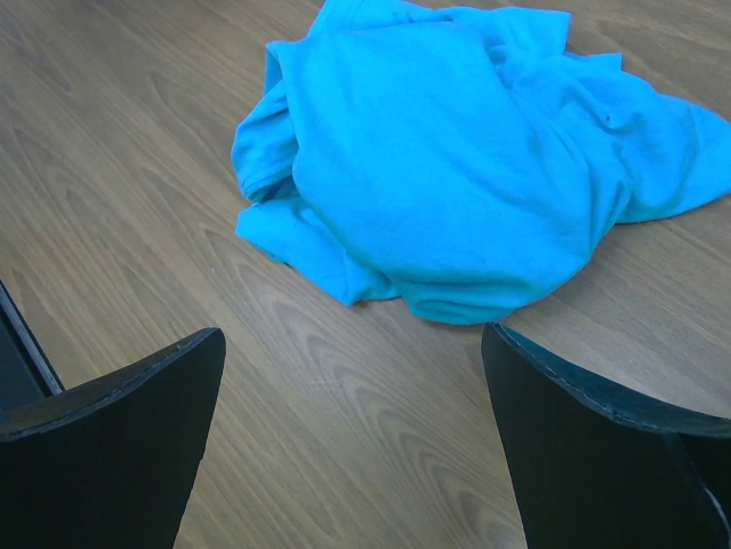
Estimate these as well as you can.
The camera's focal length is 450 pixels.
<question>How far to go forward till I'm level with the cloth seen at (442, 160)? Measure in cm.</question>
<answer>Looks like 11.4 centimetres.</answer>
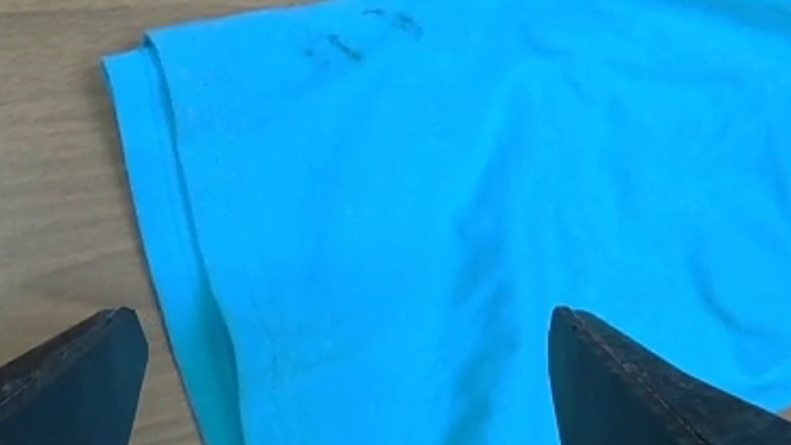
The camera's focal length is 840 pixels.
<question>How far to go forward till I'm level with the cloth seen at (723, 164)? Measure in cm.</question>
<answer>Looks like 15.3 centimetres.</answer>
